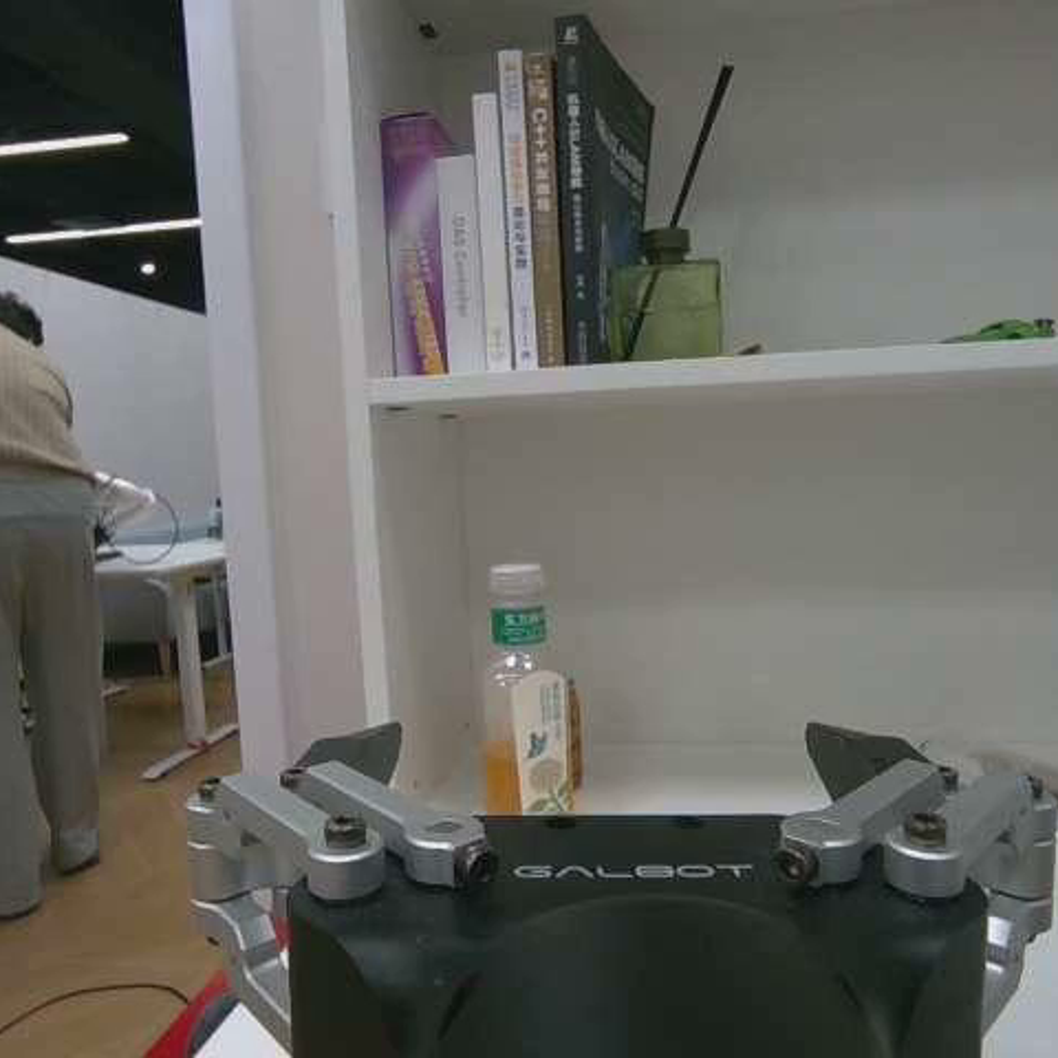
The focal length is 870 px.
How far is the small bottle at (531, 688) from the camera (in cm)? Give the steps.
Physical span: about 6.2 cm
Opposite edges: (484, 691), (568, 687)
Span in pixels = sqrt((568 - 484)^2 + (691 - 687)^2) = 84 px
Depth = focal length * physical span / span in pixels = 870 * 6.2 / 84 = 64.2 cm
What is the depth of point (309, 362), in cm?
88.8
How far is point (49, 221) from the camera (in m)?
5.293
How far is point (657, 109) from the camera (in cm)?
80.3
